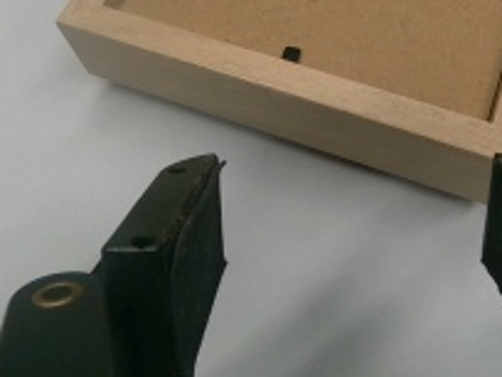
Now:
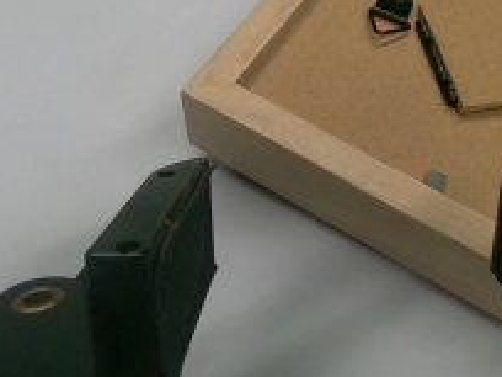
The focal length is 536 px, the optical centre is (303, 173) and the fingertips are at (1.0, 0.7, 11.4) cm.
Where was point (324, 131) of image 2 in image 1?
[189, 31]
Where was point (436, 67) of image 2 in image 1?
out of view
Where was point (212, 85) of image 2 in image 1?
[83, 10]
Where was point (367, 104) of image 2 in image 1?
[228, 2]
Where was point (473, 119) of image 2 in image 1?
out of view
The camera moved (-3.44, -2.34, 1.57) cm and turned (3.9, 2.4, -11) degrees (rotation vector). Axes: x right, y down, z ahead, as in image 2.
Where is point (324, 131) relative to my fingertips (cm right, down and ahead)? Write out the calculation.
Match in image 1: (189, 31)
Lens distortion: small
With the camera's turn undone = (189, 31) rotated by (-3.9, -2.4, 11) degrees = (193, 47)
Disparity in x = 193 − 324 = -131 px
Pixels from centre = 193 − 303 = -110 px
Depth = (focal length × move right − pixels from centre × move ahead) ÷ disparity = (536 × (-3.44) − (-110) × 1.57) ÷ (-131) = (-1843.84 − (-172.7)) ÷ (-131) = -1671.14 ÷ (-131) = 12.8 cm
Right of the camera = (x − centre x) × depth ÷ focal length = (324 − 303) × 12.8 ÷ 536 = 0.5 cm
Down from the camera = (y − centre y) × depth ÷ focal length = (131 − 173) × 12.8 ÷ 536 = -1.0 cm
Offset = (right, down, depth) − fingertips = (0.5, -1.0, 12.8) − (1.0, 0.7, 11.4) = (-0.5, -1.7, 1.4) cm
Between the fingers? no
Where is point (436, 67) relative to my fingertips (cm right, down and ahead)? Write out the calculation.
Match in image 1: out of view, so can't triangulate
Depth ≈ 13.8 cm
Right of the camera = (x − centre x) × depth ÷ focal length = (436 − 303) × 13.8 ÷ 536 = 3.4 cm
Down from the camera = (y − centre y) × depth ÷ focal length = (67 − 173) × 13.8 ÷ 536 = -2.7 cm
Offset = (right, down, depth) − fingertips = (3.4, -2.7, 13.8) − (1.0, 0.7, 11.4) = (2.4, -3.4, 2.4) cm
Between the fingers? no
